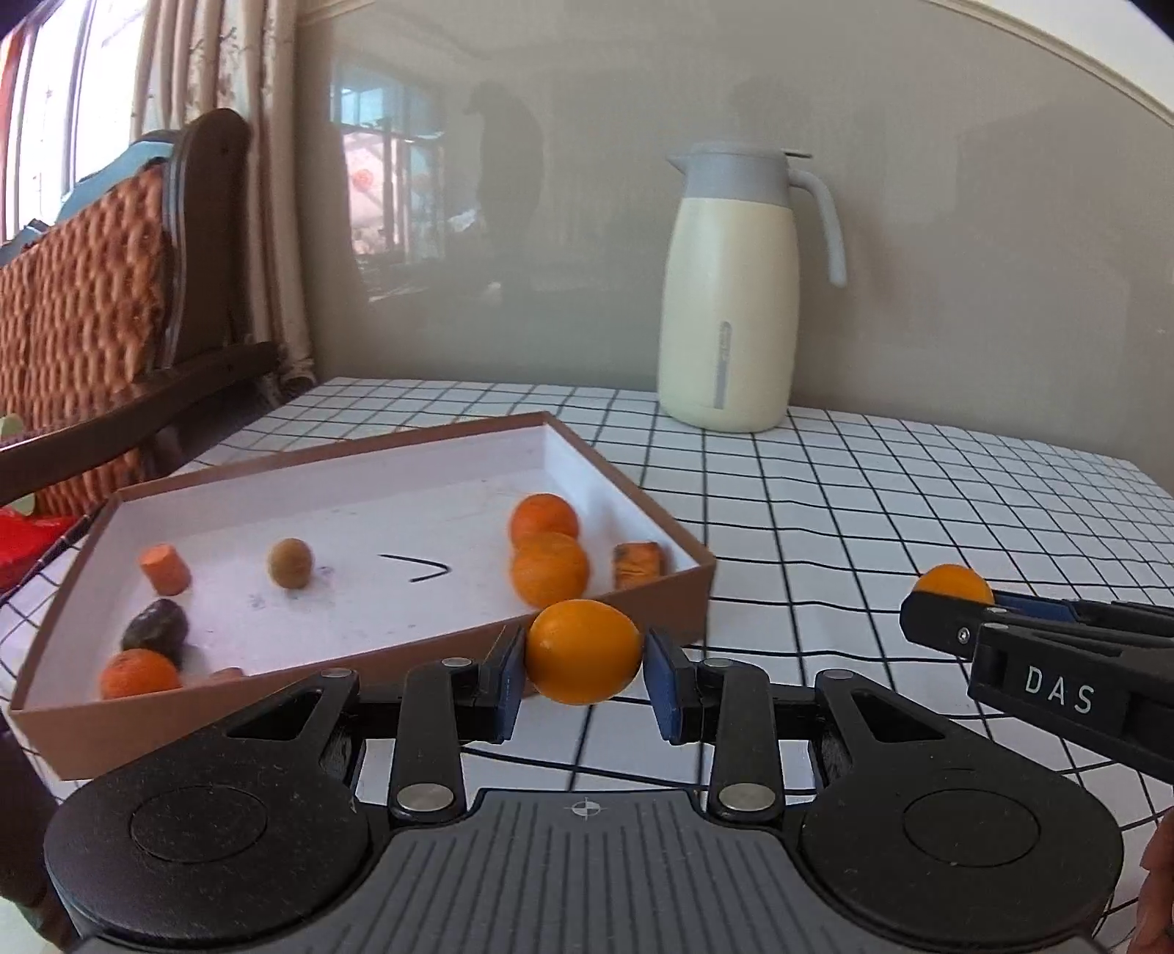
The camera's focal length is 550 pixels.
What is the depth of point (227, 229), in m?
0.528
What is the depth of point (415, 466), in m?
0.373
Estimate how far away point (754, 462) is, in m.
0.441
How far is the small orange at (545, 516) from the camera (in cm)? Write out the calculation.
Actual size ≈ 3.6 cm
Edge pixels: (510, 521), (575, 513)
Apparent size = √((575 − 510)² + (521 − 513)²) = 65 px
Distance from the camera = focal length × actual size ÷ apparent size = 550 × 3.6 ÷ 65 = 30.5 cm
